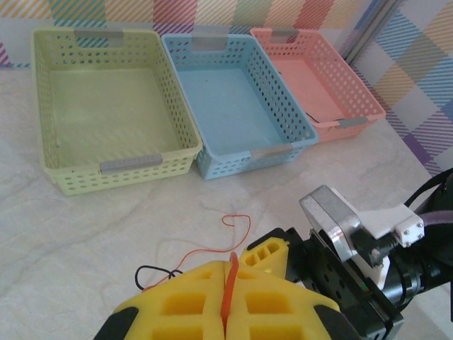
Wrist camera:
The width of the green basket near (117, 124) is 8 in.
Of the two, the green basket near (117, 124) and the blue basket near (252, 124), the one nearest the camera is the green basket.
The distance separating the green basket near (117, 124) and the pink basket near (340, 106) is roughly 20 in.
